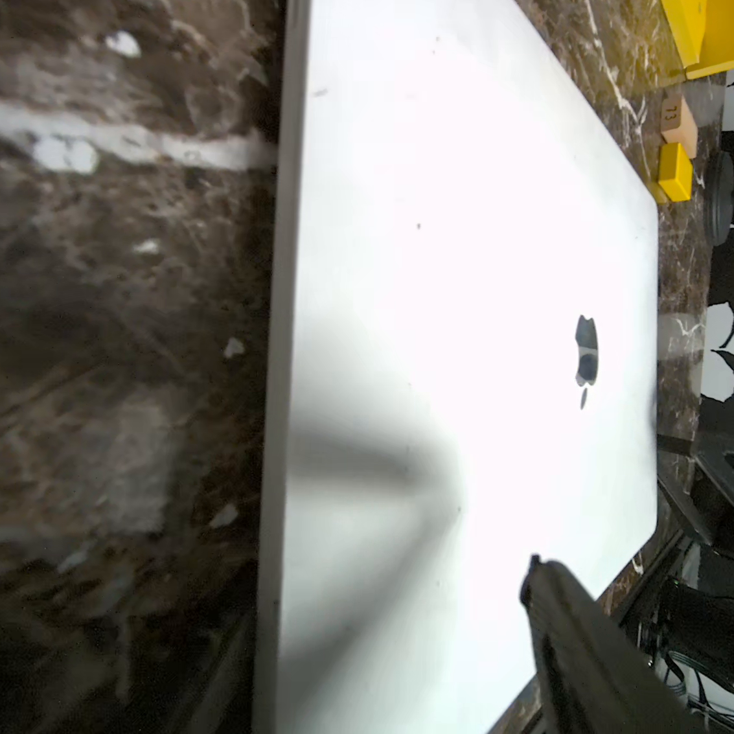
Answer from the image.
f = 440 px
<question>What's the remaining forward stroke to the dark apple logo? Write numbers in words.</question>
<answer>eleven centimetres</answer>
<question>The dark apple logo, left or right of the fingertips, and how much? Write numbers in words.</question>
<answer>right: eight centimetres</answer>
